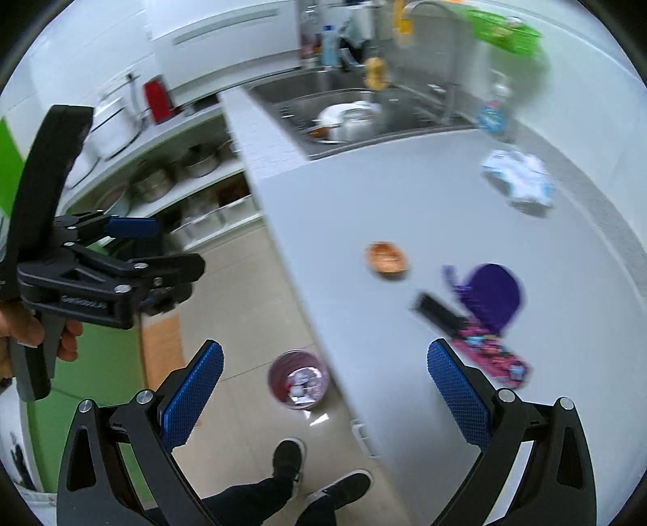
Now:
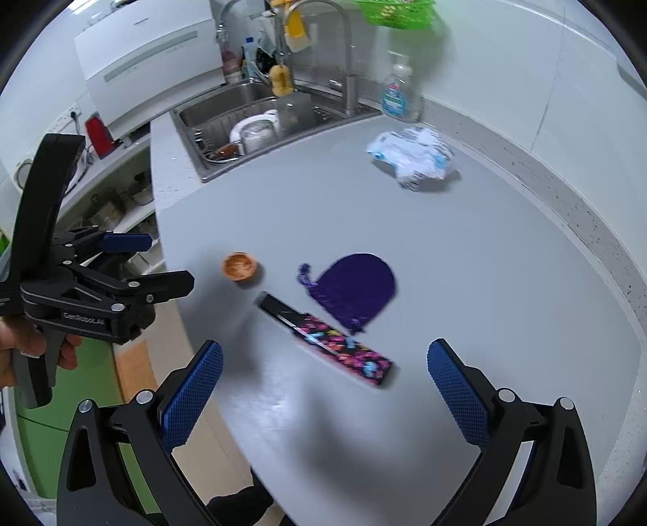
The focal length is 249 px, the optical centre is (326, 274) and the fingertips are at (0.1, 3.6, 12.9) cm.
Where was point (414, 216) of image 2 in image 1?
[526, 236]
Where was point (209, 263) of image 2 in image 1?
[332, 247]
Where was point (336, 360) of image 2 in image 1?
[489, 362]
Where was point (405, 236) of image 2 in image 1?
[523, 253]
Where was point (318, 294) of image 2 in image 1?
[468, 298]
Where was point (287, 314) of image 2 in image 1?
[448, 315]
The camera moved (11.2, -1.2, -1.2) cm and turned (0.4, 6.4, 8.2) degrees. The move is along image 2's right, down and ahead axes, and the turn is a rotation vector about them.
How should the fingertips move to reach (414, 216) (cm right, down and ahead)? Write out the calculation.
Match in image 1: (526, 236)
Lens distortion: too large to triangulate
Depth ≈ 27.4 cm
Right of the camera ≈ 10.2 cm
Down from the camera ≈ -6.7 cm
Offset = (right, down, depth) - fingertips = (10.2, -6.7, 27.4) - (0.1, 3.6, 12.9) = (10.1, -10.3, 14.5) cm
Between the fingers? no
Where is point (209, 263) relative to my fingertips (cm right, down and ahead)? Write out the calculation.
Match in image 1: (332, 247)
Lens distortion: too large to triangulate
Depth ≈ 24.8 cm
Right of the camera ≈ -12.7 cm
Down from the camera ≈ -1.1 cm
Offset = (right, down, depth) - fingertips = (-12.7, -1.1, 24.8) - (0.1, 3.6, 12.9) = (-12.8, -4.7, 11.9) cm
Between the fingers? no
